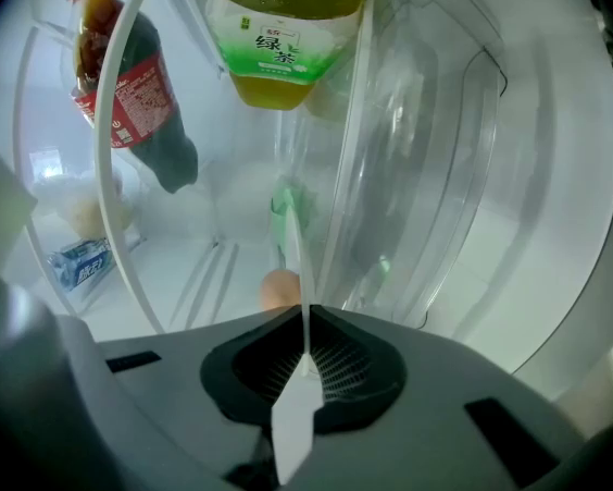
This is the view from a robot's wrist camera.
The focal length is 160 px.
The spot at (x=187, y=203) is further than the spot at (x=170, y=156) by how much? -> 157 mm.
The spot at (x=249, y=181) is further than the spot at (x=190, y=147) by how much? -> 138 mm.
Depth order question: does the spot at (x=433, y=256) come after the spot at (x=220, y=97) going away from the camera? Reply YES or NO. -> NO.
How far is the spot at (x=249, y=181) to the spot at (x=170, y=156)? -> 182 mm.
Estimate depth: the spot at (x=266, y=142). -> 302 mm.
how far the spot at (x=190, y=147) from the spot at (x=187, y=203) -> 166 mm.
